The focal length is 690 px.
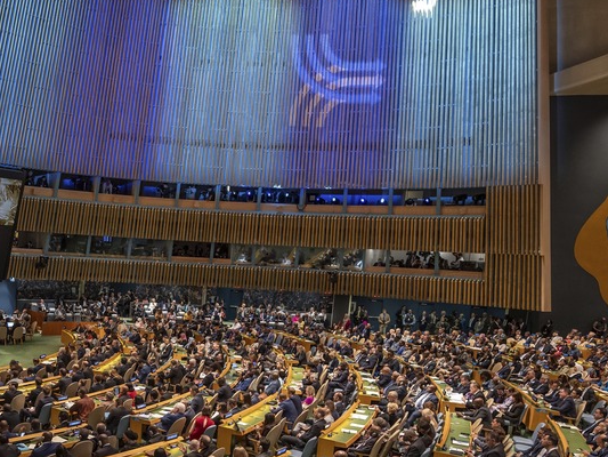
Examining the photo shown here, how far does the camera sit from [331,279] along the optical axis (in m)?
31.3

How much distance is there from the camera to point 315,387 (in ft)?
51.0

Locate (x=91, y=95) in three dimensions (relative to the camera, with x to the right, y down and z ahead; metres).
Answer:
(-8.64, -5.35, 27.73)

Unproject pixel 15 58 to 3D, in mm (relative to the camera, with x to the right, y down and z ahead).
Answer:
(-10646, -6265, 24829)

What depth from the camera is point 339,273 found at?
31.3 m

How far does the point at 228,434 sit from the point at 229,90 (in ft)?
71.9

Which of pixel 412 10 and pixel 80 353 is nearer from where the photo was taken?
pixel 80 353

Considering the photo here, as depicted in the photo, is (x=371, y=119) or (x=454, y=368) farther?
(x=371, y=119)

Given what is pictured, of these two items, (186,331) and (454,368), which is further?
(186,331)

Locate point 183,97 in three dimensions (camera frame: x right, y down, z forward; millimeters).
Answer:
(-5370, -5513, 30357)

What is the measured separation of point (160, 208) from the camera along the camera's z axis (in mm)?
29907

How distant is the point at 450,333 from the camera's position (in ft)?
91.9

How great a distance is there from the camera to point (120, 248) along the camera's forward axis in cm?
2964

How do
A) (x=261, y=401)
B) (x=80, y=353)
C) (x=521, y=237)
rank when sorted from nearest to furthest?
(x=261, y=401) → (x=80, y=353) → (x=521, y=237)

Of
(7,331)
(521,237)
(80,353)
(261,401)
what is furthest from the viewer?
(521,237)

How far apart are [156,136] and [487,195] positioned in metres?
13.6

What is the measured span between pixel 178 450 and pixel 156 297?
21.5m

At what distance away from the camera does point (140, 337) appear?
2159 cm

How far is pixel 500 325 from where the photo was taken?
29.7 metres

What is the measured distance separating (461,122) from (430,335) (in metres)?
9.43

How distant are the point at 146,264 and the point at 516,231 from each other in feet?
48.5

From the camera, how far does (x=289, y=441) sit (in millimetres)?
11102

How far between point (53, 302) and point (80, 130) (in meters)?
7.32
